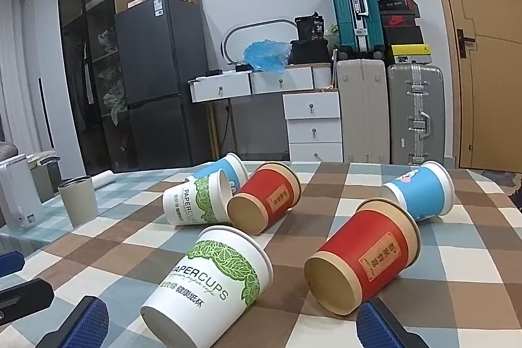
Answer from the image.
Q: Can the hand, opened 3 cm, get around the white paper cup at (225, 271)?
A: Nope
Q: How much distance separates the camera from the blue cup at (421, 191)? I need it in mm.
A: 289 mm
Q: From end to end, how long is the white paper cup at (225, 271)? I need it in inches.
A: 3.7 in
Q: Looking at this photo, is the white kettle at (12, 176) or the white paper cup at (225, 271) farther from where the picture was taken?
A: The white kettle
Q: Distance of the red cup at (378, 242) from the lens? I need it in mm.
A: 202 mm
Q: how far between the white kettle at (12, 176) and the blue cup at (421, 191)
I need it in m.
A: 1.003 m
